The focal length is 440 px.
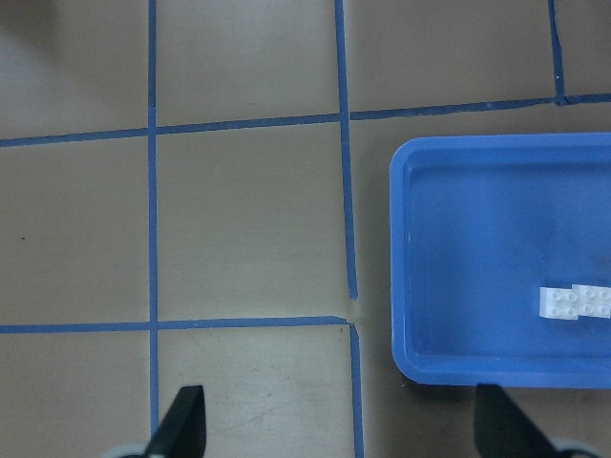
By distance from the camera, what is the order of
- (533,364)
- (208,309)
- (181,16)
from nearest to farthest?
(533,364), (208,309), (181,16)

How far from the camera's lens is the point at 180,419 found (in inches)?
4.78

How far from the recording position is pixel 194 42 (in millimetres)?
562

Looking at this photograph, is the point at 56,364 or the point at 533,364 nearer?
the point at 533,364

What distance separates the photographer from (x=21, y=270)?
0.562m

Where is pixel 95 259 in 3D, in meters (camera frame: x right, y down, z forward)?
(-0.268, 0.038, 0.553)

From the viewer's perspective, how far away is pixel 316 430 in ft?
1.655

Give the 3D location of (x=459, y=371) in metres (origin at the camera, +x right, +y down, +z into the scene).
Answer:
(0.159, 0.152, 0.467)

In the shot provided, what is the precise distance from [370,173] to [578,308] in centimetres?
26.5

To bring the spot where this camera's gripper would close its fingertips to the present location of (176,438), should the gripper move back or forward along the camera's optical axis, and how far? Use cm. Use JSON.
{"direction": "back", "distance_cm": 4.6}

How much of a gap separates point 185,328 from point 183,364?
4.3 centimetres

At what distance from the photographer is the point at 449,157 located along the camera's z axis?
50.1 centimetres

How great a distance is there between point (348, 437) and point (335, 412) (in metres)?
0.031

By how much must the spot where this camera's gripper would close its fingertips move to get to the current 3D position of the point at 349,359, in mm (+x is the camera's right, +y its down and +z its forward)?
(34, 92, 347)

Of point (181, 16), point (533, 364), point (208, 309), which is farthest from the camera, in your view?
point (181, 16)

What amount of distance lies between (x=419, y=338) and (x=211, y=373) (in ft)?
0.810

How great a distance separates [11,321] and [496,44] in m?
0.686

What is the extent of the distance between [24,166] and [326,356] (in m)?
0.459

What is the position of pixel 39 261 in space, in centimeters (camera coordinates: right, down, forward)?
(-34.4, 4.3, 56.1)

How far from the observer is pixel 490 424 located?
13.3 cm

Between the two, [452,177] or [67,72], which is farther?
[67,72]

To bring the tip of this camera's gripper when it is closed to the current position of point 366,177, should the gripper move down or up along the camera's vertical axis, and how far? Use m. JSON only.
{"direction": "up", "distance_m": 0.118}

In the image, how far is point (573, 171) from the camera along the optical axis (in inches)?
19.45

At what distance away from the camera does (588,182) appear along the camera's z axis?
19.34 inches

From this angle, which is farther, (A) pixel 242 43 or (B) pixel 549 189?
(A) pixel 242 43

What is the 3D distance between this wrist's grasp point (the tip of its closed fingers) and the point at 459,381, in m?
0.352

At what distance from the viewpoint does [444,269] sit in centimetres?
50.1
